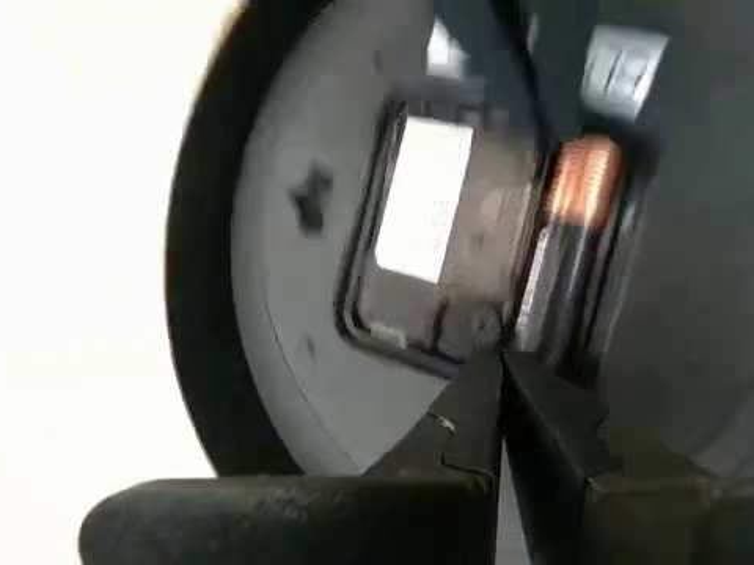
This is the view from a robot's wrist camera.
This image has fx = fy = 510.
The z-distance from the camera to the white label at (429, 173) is 13.3 centimetres.
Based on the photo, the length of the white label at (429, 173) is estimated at 4.1 centimetres.
